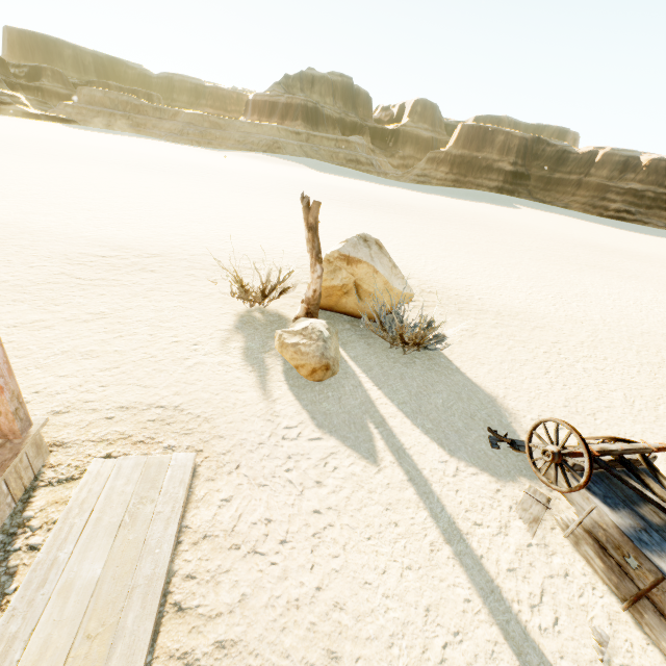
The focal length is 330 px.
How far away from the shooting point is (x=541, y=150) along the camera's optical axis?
7981cm

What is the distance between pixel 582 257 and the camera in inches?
799

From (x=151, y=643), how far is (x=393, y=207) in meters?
31.0

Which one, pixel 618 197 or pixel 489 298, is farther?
pixel 618 197

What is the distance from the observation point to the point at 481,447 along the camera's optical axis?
4.32 m

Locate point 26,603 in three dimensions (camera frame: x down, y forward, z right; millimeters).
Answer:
(1836, 2264, -2083)

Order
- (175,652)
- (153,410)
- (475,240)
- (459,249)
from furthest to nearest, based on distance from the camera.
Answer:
(475,240) > (459,249) > (153,410) > (175,652)

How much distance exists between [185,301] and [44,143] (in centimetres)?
4106

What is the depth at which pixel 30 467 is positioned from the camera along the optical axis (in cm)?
303

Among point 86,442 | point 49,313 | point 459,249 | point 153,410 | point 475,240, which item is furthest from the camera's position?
point 475,240

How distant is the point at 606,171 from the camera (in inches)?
2778

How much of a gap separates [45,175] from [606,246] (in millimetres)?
39425

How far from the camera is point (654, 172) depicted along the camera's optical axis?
64.6 meters

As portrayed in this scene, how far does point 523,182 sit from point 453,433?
310 ft

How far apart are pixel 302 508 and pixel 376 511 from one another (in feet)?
2.40

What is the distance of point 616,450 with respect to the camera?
3.46 metres

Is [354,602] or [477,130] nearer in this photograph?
[354,602]

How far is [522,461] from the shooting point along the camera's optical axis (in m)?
4.21

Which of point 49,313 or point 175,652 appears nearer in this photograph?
point 175,652

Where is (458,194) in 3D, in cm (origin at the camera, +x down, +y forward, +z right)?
(-2892, 6931, 2610)

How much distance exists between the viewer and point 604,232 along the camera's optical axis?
4162 centimetres

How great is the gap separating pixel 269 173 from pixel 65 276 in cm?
4227

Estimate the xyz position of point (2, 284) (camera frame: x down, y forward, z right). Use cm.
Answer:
(-90, 622, -617)
